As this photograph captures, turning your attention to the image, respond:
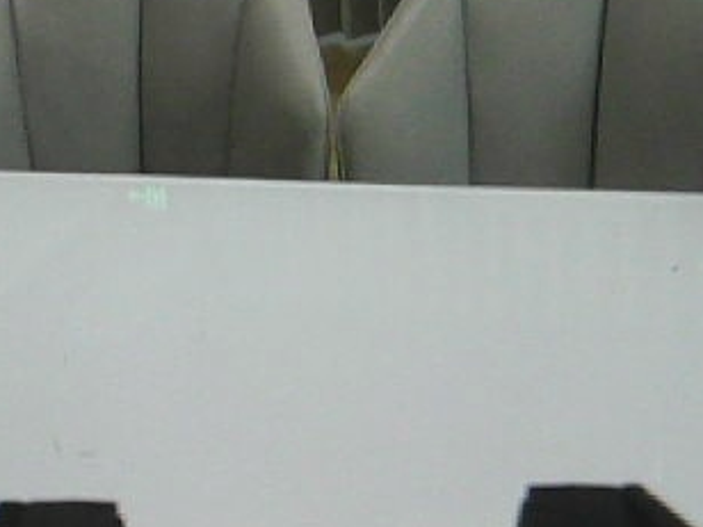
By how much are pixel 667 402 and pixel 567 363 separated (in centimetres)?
6.4

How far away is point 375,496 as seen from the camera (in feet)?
1.82

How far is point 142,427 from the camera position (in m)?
0.62

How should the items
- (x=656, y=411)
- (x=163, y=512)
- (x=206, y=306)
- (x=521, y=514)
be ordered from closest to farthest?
1. (x=521, y=514)
2. (x=163, y=512)
3. (x=656, y=411)
4. (x=206, y=306)

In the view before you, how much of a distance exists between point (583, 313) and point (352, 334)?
145 millimetres

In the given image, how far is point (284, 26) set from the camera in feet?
3.78

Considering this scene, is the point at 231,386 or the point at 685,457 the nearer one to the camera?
the point at 685,457

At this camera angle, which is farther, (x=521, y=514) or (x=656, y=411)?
(x=656, y=411)

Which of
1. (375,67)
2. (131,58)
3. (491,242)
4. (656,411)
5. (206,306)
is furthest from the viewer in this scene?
(131,58)

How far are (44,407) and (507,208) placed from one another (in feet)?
1.30

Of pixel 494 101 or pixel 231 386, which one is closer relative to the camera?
pixel 231 386

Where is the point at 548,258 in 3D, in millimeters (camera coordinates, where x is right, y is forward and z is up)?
(136, 787, 3)

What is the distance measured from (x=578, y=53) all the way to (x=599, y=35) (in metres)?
0.03

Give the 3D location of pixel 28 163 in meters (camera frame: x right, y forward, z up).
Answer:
(-0.367, 1.264, 0.114)

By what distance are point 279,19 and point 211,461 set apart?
673 millimetres

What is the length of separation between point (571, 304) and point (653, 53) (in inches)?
18.98

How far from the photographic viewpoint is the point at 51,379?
670 millimetres

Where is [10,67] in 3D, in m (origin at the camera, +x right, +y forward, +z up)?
(-0.381, 1.241, 0.219)

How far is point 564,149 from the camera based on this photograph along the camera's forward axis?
117.2 centimetres

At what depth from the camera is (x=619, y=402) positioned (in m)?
0.62

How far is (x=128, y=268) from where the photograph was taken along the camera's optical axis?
806mm

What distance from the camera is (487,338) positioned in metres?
0.69

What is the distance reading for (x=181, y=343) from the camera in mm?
705
